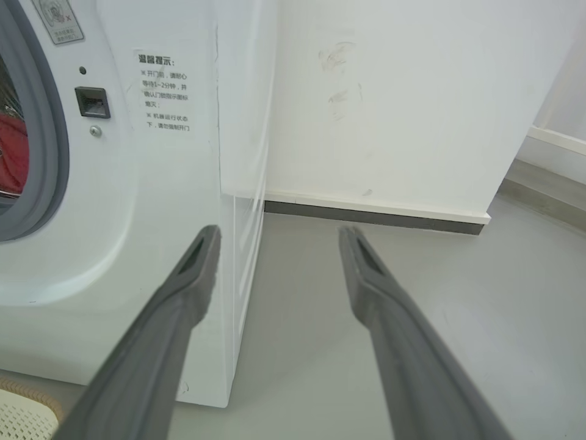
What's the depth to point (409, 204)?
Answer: Roughly 929 mm from the viewpoint.
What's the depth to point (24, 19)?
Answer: Roughly 184 mm from the viewpoint.
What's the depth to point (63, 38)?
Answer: Roughly 190 mm from the viewpoint.
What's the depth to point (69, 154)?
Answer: Roughly 244 mm from the viewpoint.
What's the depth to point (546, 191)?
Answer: Roughly 1174 mm from the viewpoint.
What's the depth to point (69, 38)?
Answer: Roughly 190 mm from the viewpoint.
